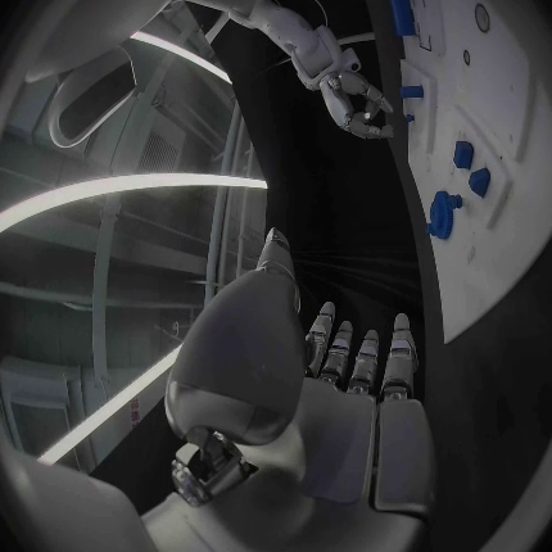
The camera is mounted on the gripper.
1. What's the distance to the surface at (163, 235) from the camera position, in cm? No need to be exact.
I'd say 212 cm.
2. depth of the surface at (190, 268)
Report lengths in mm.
Maybe 2425 mm.
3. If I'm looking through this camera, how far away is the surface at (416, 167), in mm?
It's 254 mm away.
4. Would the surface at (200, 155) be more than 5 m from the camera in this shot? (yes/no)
No.
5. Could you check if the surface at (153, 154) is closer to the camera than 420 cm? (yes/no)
Yes.
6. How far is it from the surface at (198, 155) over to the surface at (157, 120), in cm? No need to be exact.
Close to 87 cm.
